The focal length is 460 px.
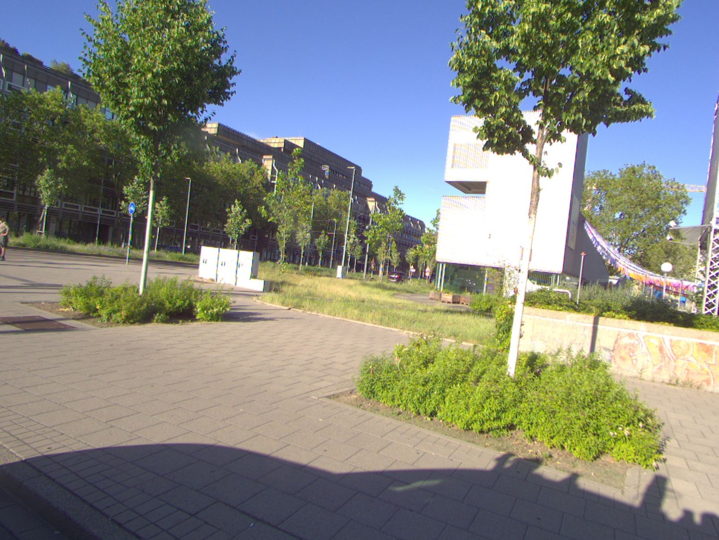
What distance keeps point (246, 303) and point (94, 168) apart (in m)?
56.8

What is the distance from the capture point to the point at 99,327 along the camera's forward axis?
7.55 m

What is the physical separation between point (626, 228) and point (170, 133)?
225 feet

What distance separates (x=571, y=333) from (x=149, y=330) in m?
7.19

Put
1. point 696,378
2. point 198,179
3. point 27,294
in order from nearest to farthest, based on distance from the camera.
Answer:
point 696,378 → point 27,294 → point 198,179

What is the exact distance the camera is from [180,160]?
30.6ft

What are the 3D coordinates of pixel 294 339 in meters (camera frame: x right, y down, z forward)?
(-1.09, 1.12, 7.88)

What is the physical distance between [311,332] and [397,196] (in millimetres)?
30238

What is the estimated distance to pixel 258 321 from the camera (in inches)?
371

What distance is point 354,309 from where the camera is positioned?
39.7 feet

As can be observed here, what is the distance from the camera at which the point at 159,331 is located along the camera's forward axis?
7466 mm

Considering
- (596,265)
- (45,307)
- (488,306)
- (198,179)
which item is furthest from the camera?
(198,179)

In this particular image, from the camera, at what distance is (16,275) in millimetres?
14093

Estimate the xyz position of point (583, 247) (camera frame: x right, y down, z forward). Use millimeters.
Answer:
(18823, -1832, 37408)

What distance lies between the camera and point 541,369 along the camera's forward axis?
230 inches

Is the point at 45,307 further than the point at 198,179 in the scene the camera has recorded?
No

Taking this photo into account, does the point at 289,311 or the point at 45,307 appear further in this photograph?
the point at 289,311

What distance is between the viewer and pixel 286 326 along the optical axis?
29.8 feet

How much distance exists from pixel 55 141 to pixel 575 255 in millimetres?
54677

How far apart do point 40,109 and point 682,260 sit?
83378mm

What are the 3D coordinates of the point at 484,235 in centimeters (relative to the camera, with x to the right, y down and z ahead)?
(931, -249, 3365)

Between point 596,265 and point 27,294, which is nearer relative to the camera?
point 27,294

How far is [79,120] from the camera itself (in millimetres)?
56436
